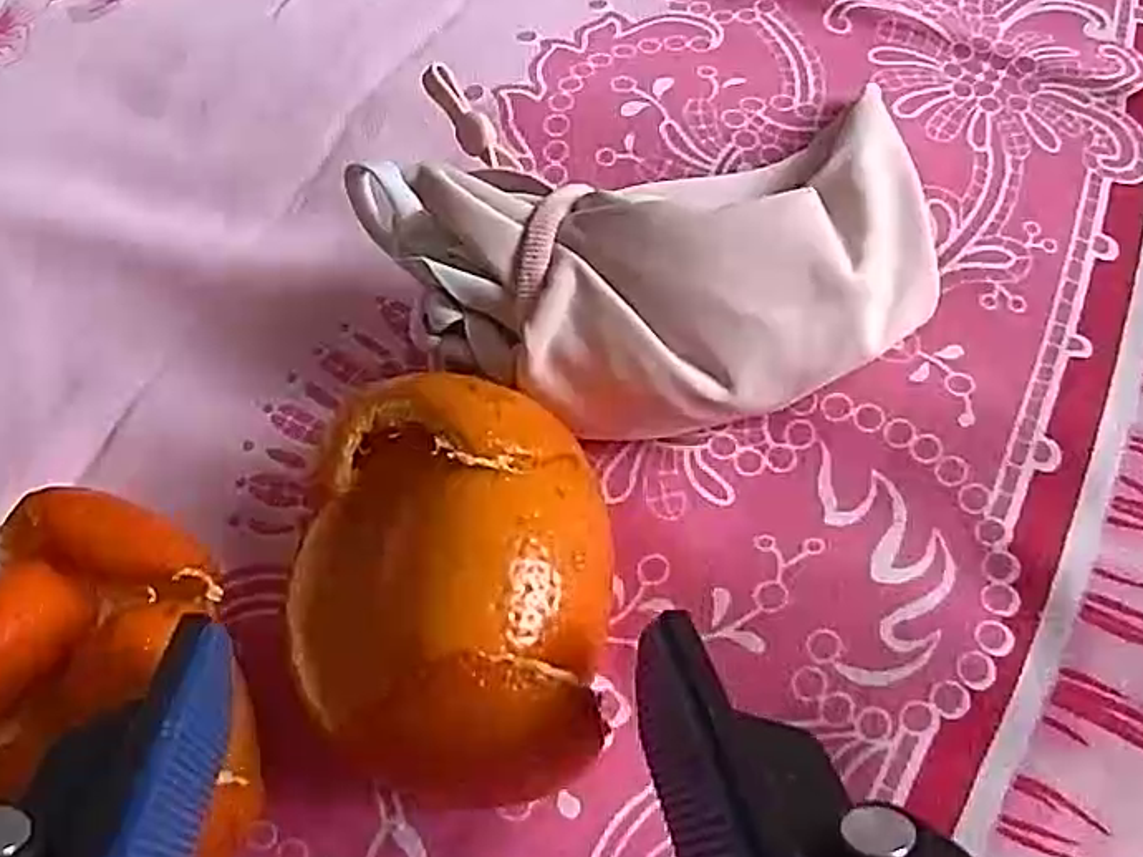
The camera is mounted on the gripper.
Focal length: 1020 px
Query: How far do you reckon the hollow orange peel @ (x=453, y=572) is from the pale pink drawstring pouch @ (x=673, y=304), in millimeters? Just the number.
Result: 54
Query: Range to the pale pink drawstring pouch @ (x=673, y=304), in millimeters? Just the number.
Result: 146
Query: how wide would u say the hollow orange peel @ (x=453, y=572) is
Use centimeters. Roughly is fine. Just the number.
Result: 4
